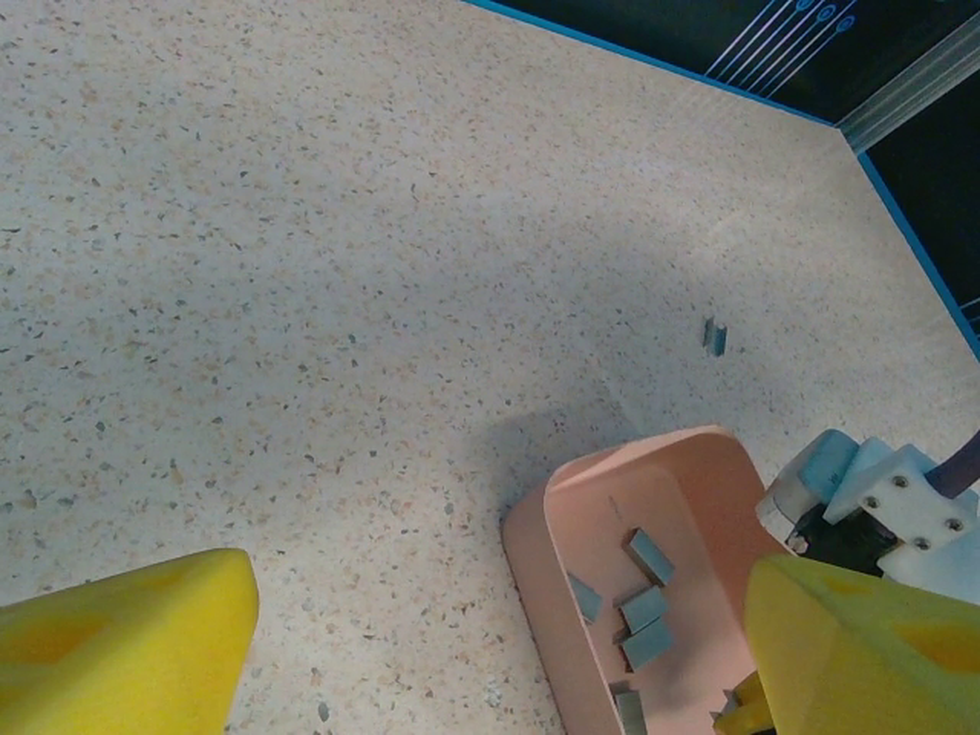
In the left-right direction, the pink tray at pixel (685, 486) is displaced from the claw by 9.8 centimetres to the right.
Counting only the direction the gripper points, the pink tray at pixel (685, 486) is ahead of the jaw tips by 18.6 centimetres.
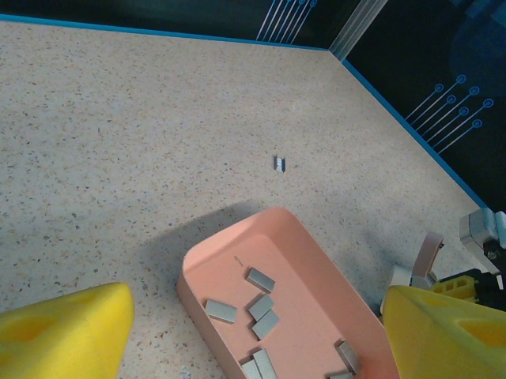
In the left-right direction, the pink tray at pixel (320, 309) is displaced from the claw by 6.2 centimetres to the right.
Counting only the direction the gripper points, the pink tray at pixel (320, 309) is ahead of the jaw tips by 14.8 centimetres.
